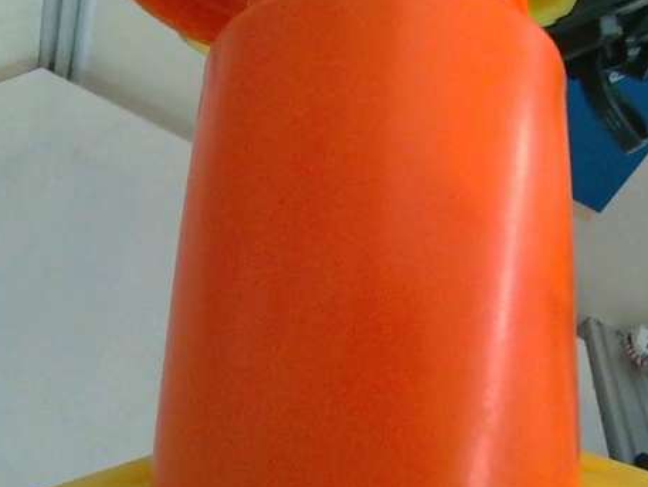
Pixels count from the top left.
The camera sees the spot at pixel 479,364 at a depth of 5.3 centimetres.
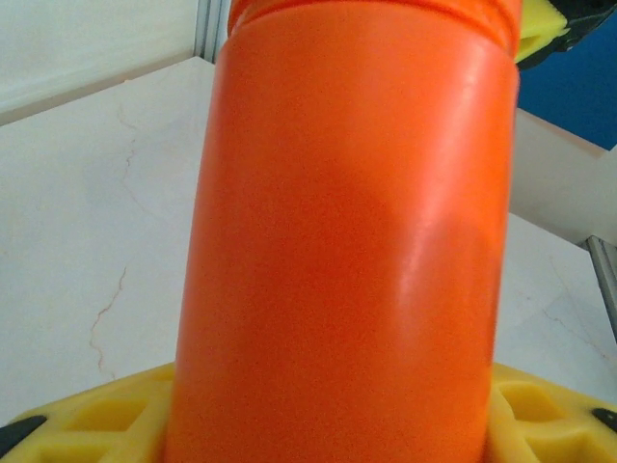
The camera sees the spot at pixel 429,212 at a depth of 5.3 centimetres.
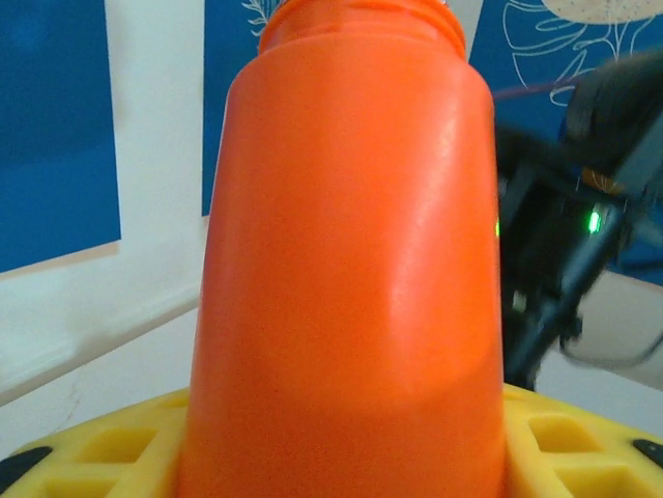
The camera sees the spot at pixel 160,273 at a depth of 53.2 centimetres.
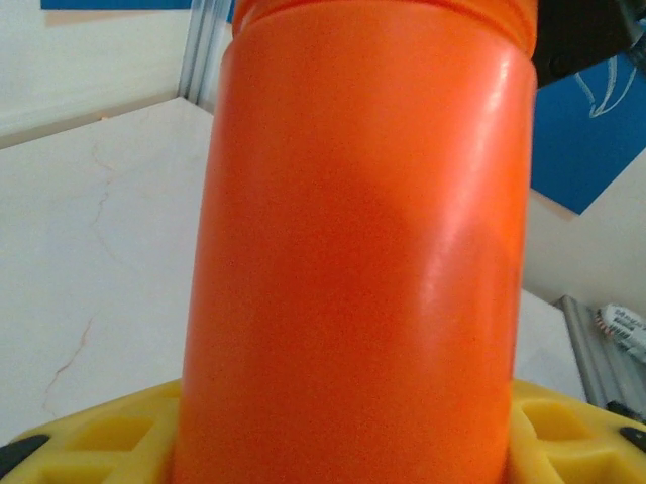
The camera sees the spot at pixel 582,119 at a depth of 53.2 centimetres.
